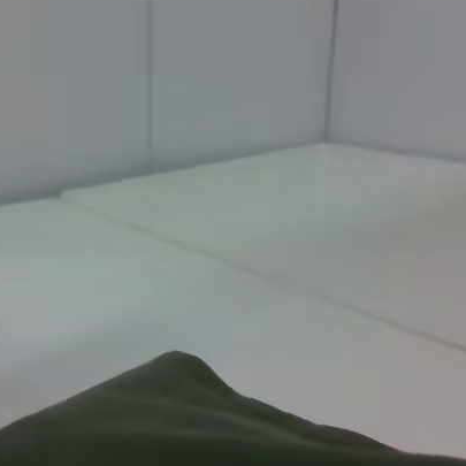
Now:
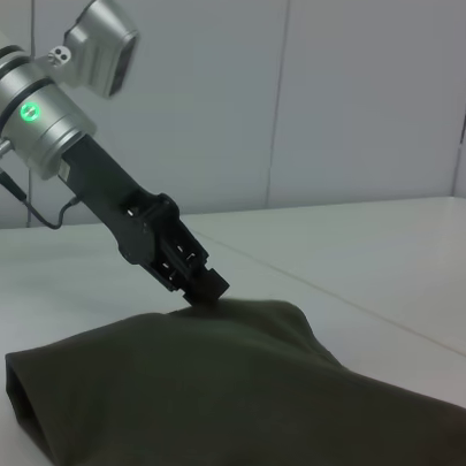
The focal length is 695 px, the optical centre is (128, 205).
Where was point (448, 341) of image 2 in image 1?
[315, 286]
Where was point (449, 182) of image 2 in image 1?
[321, 125]
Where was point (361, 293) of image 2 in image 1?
[239, 249]
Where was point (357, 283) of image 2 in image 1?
[235, 239]
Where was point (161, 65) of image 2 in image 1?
[30, 40]
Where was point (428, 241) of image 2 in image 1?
[304, 189]
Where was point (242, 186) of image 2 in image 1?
[127, 154]
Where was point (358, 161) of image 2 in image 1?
[237, 118]
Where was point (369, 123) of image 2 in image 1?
[244, 80]
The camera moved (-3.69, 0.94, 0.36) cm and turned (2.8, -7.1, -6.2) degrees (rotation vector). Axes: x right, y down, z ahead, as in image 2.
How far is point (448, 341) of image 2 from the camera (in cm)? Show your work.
Same point in image 1: (315, 286)
Lens distortion: too large to triangulate
Estimated depth ≈ 59.7 cm
